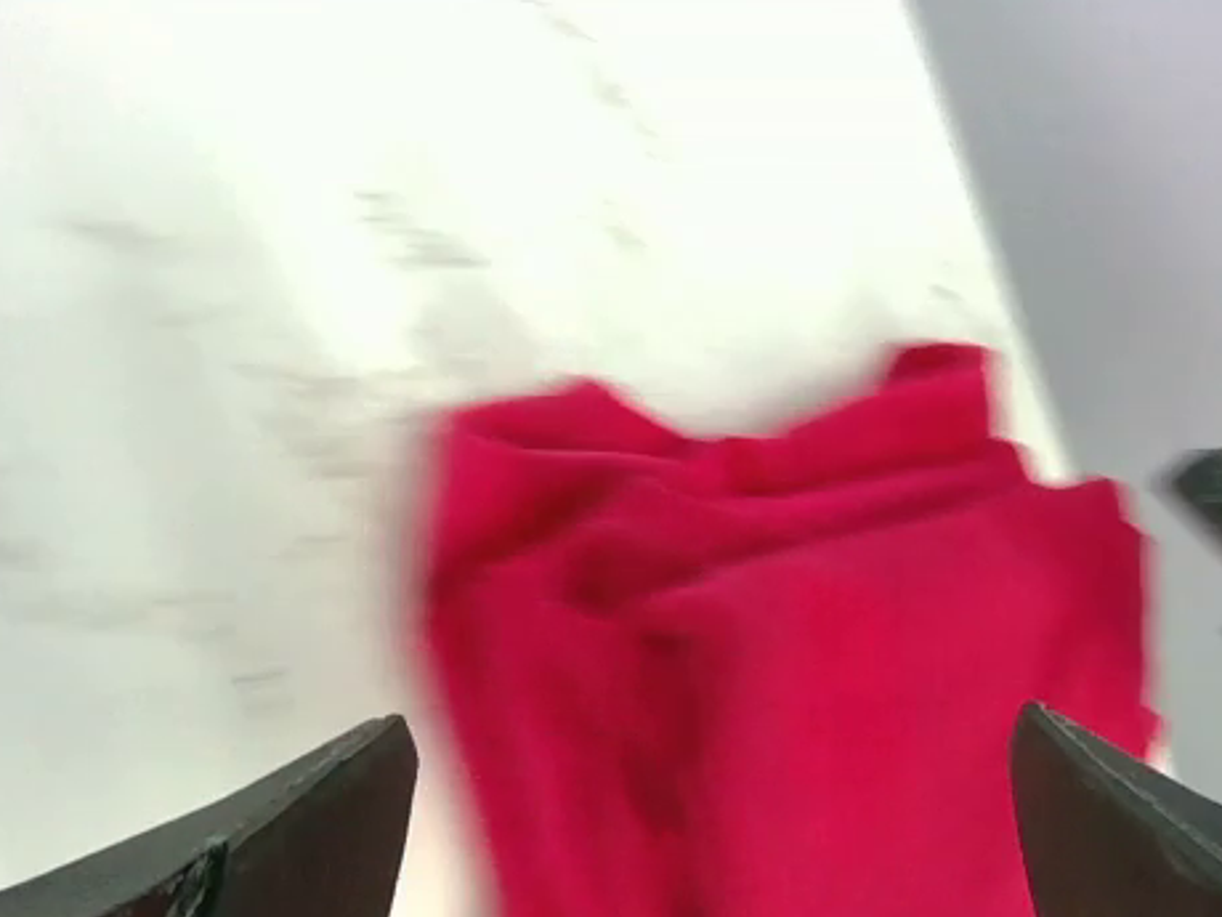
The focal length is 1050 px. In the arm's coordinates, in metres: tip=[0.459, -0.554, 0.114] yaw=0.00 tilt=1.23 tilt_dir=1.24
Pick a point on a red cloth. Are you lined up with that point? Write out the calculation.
Red cloth: at (737, 668)
Going straight down, the gripper lands at: (425, 772)
Error right in the picture ≈ 0.050 m
Error up in the picture ≈ 0.022 m
Picture right, in the arm's axes = (cos(yaw), sin(yaw)) = (cos(0.00), sin(0.00)) = (1.000, 0.000)
Picture up, in the arm's axes = (-sin(yaw), cos(yaw)) = (0.000, 1.000)
Move = error right × picture right + error up × picture up = 0.050 × (1.000, 0.000) + 0.022 × (0.000, 1.000) = (0.050, 0.022) m
New position = tip + move = (0.459, -0.554) + (0.050, 0.022) = (0.509, -0.532) m
Distance to move = √(0.050² + 0.022²) = 0.055 m
Lined up (within 0.02 m)? 0.055 ≥ 0.02, so no
